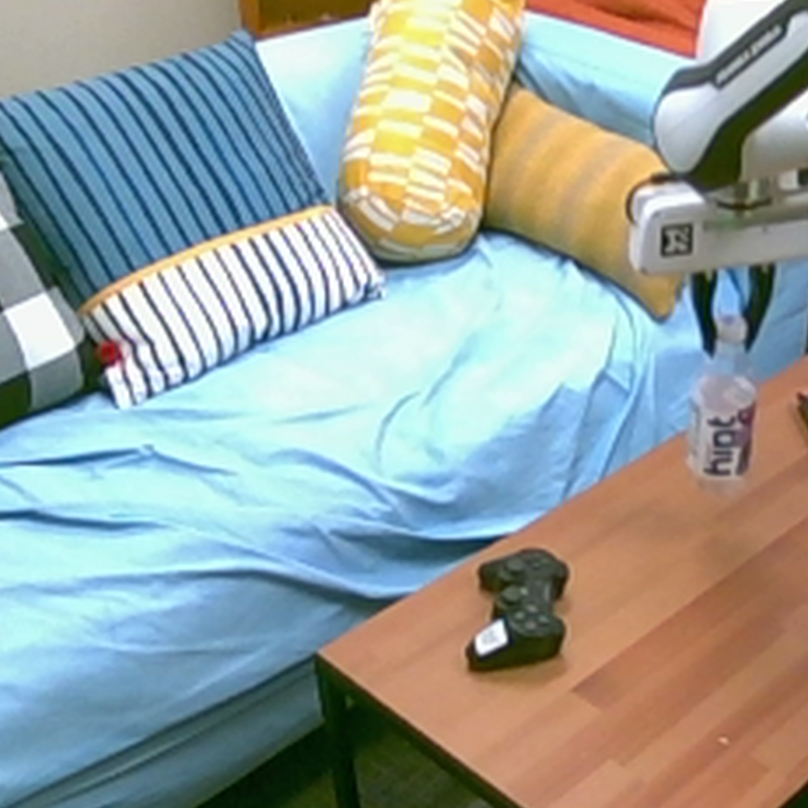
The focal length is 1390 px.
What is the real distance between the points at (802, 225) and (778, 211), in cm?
2.9
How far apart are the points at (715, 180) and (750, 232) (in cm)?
19.6
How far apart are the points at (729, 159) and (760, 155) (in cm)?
3.3
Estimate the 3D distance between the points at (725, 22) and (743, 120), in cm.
15.9
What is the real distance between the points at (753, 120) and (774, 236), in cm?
27.0
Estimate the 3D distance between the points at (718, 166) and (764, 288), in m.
0.266
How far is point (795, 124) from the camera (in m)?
1.086
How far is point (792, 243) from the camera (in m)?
1.291
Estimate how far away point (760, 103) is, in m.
1.003
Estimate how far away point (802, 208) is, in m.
1.275
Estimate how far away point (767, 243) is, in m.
1.284
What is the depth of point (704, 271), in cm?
129.2
